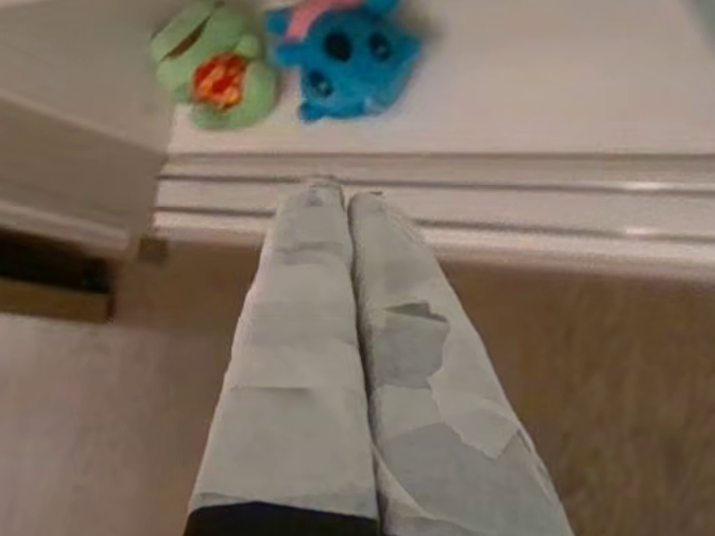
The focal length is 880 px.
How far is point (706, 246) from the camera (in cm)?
75.8
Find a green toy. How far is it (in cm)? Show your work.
Location: (204, 48)
Edges: (172, 20), (266, 115)
Apparent size = √((266 − 172)² + (115 − 20)²) = 134 px
Actual size ≈ 16.4 cm
Distance = focal length × actual size ÷ apparent size = 880 × 16.4 ÷ 134 = 107.7 cm
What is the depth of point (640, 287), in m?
0.85
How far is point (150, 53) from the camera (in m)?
1.09
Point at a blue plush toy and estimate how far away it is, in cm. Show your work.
Location: (349, 48)
Edges: (276, 58), (391, 20)
Apparent size = √((391 − 276)² + (58 − 20)²) = 121 px
Actual size ≈ 12.9 cm
Distance = focal length × actual size ÷ apparent size = 880 × 12.9 ÷ 121 = 93.8 cm
